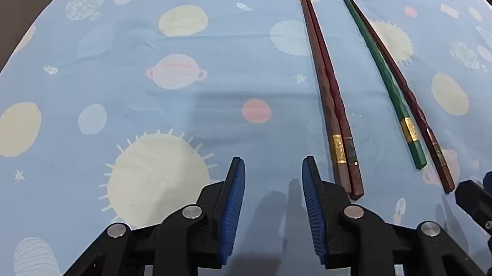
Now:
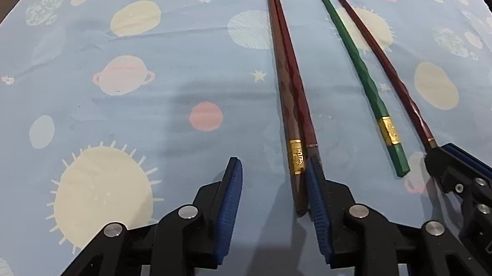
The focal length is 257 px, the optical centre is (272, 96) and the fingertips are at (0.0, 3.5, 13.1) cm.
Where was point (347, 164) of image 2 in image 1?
[375, 157]
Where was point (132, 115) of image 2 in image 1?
[188, 107]
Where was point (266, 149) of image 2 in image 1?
[308, 141]
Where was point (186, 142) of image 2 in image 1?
[239, 132]
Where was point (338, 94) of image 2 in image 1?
[367, 97]
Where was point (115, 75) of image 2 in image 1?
[168, 71]
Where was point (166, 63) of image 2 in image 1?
[216, 64]
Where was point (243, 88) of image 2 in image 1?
[287, 89]
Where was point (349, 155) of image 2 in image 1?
[377, 149]
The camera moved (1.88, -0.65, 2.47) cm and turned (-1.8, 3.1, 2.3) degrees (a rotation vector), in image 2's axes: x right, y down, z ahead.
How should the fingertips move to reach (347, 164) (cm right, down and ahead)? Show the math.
Match in image 1: (375, 157)
Lens distortion: small
Corrected for the turn = (375, 157) rotated by (1.8, -3.1, -2.3) degrees = (361, 144)
Shift in y = 144 - 164 = -20 px
Pixels from centre = 144 - 96 = 48 px
Depth = (focal length × move down - pixels from centre × move ahead) / shift = (257 × (-0.65) - 48 × 2.47) / (-20) = (-167.05 - 118.56) / (-20) = -285.61 / (-20) = 14.3 cm
Right of the camera ≈ 4.4 cm
Down from the camera ≈ 4.0 cm
Offset = (right, down, depth) - fingertips = (4.4, 4.0, 14.3) - (0.0, 3.5, 13.1) = (4.4, 0.5, 1.2) cm
Between the fingers? maybe
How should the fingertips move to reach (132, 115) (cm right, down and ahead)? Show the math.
Match in image 1: (188, 107)
Lens distortion: too large to triangulate
Estimated depth ≈ 13.6 cm
Right of the camera ≈ -8.3 cm
Down from the camera ≈ 1.1 cm
Offset = (right, down, depth) - fingertips = (-8.3, 1.1, 13.6) - (0.0, 3.5, 13.1) = (-8.3, -2.4, 0.5) cm
Between the fingers? no
